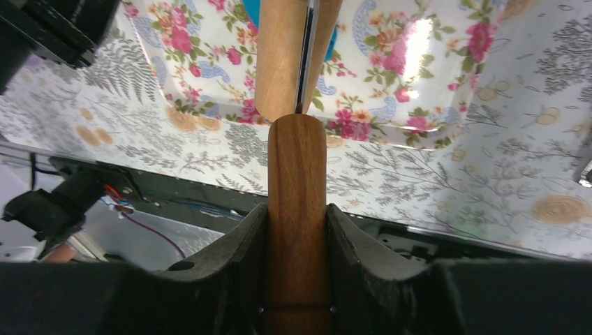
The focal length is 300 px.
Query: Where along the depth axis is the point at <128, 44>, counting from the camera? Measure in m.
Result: 0.319 metres
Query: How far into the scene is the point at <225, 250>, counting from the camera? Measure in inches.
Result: 3.3 inches
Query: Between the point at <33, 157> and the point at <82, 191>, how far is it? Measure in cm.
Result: 17.5 centimetres
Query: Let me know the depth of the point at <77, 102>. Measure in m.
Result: 0.421 metres
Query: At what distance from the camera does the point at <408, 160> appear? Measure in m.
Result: 0.295 metres
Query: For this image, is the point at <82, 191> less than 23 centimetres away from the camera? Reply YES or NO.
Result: NO
